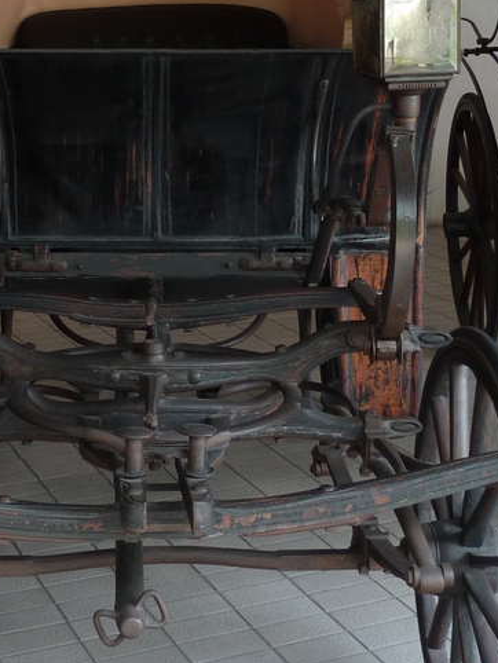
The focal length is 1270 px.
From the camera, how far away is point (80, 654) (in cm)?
253

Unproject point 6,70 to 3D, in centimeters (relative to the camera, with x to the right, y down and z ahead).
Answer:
(-49, -53, 252)

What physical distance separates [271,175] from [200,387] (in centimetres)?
65

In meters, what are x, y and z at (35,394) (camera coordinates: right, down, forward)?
(-0.37, 0.11, 2.22)

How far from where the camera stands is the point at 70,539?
1903 millimetres

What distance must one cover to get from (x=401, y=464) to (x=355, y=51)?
0.71 m

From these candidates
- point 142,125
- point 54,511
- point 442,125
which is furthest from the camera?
point 442,125

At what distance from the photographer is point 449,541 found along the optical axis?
2.12 m

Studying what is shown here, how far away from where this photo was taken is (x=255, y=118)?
2.66m

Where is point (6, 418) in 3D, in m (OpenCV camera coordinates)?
(-0.42, 0.15, 2.20)

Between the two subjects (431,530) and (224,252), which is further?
(224,252)

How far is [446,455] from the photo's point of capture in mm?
2319

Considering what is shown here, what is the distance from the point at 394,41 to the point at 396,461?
69cm

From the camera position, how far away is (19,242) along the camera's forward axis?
109 inches

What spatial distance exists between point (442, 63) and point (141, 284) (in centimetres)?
115

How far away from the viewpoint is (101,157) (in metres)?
2.67

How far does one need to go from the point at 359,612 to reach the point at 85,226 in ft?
3.21

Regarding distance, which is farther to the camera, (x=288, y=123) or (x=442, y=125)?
(x=442, y=125)

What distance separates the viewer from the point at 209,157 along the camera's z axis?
2696 millimetres

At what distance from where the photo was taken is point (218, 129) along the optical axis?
2663mm

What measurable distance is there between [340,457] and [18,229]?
0.86 m

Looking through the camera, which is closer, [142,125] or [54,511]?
[54,511]

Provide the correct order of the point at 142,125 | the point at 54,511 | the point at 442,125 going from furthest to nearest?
1. the point at 442,125
2. the point at 142,125
3. the point at 54,511
